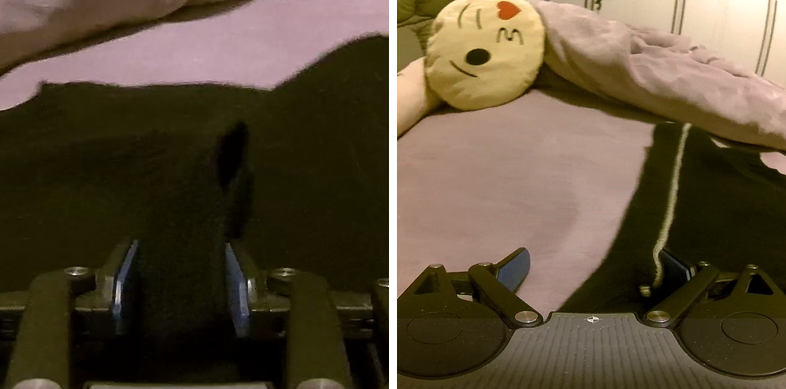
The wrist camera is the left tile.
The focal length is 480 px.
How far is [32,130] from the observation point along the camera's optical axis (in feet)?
1.036

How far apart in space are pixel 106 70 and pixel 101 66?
11 millimetres

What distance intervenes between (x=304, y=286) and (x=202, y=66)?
295mm

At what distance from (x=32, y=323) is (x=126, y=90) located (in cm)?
26.3

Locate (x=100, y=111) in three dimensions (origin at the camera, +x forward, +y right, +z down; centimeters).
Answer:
(30.7, -6.2, -5.4)

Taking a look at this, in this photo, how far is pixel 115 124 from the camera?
0.279 meters

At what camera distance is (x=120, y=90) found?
324mm

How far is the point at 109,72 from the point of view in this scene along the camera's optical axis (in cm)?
38.7

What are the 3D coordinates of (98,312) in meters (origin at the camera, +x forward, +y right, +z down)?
(0.093, -0.019, 0.024)

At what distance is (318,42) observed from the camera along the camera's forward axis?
352mm

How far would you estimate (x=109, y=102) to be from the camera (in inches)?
12.30

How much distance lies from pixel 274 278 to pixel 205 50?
31.5 centimetres

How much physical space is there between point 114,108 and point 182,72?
0.268ft

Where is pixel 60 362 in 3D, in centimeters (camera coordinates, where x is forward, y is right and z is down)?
(6.7, -1.9, 2.5)

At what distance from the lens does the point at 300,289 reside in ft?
0.303

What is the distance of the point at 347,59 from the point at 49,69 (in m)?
0.285

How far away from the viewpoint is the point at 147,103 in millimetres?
299

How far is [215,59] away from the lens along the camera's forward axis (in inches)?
14.42
